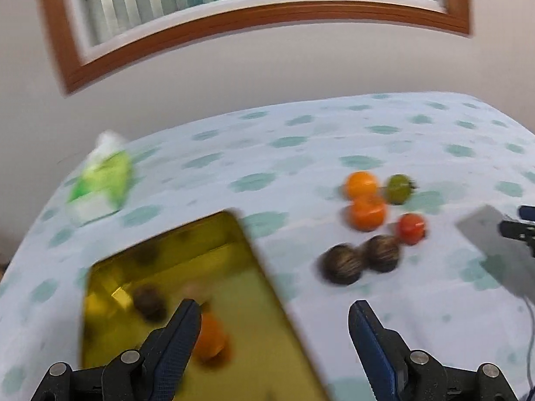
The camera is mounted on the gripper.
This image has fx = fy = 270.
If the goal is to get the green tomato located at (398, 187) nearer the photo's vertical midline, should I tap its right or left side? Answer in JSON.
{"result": "right"}

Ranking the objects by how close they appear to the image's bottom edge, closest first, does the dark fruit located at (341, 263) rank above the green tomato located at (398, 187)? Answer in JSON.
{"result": "yes"}

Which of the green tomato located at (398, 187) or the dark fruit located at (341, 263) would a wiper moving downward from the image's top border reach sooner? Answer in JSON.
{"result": "the green tomato"}

